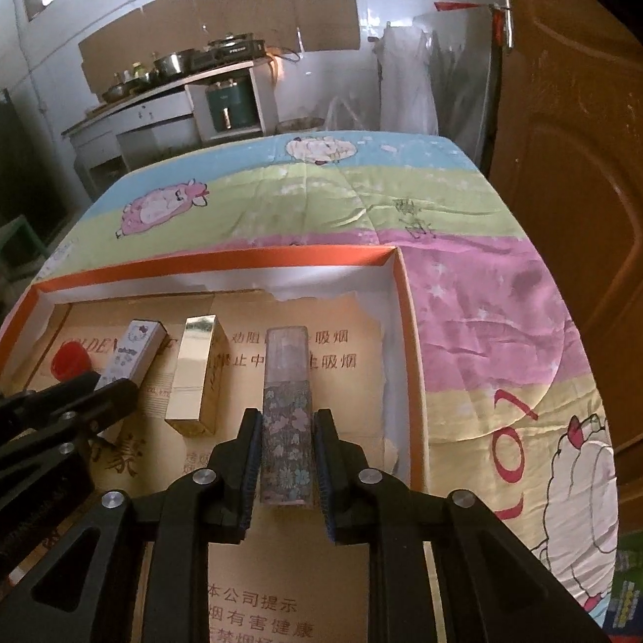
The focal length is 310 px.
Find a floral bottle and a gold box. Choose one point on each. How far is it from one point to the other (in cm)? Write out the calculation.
Floral bottle: at (286, 421), depth ≈ 11.5 cm
Gold box: at (196, 375), depth ≈ 13.5 cm
Offset across the image ≈ 4.4 cm
Depth offset = 13.5 - 11.5 = 2.0 cm
Total distance = √(offset across the image² + depth offset²) = √(4.4² + 2.0²) = 4.8 cm
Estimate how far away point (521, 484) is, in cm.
10.0
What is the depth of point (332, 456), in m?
0.085
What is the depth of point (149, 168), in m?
0.402
